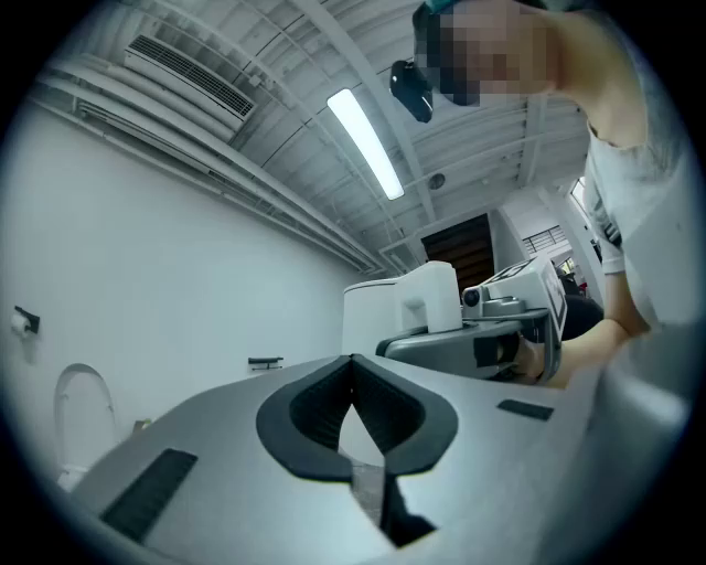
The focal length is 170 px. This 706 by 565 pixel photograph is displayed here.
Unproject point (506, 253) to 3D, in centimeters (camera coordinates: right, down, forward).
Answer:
(279.7, -49.0, 235.7)

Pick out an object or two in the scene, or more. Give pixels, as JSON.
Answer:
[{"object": "kettle", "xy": [403, 309]}]

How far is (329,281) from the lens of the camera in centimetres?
226.5

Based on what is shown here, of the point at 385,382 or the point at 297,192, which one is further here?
the point at 297,192

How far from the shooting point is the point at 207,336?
0.90m

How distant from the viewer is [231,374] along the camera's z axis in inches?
36.81

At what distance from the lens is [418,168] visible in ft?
4.63

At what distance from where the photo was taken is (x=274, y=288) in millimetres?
1507

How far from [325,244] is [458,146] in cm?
196.3

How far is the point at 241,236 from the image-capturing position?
4.420 feet

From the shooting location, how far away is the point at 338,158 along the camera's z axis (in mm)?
1427

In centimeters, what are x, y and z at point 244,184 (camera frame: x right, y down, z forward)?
(-91.9, -81.4, 115.8)

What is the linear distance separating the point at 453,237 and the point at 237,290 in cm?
311.8

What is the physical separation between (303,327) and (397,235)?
2.00 metres

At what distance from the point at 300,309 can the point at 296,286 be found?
257 mm

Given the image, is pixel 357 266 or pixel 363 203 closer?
pixel 363 203

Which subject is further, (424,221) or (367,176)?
(424,221)

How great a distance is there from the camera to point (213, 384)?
0.81m
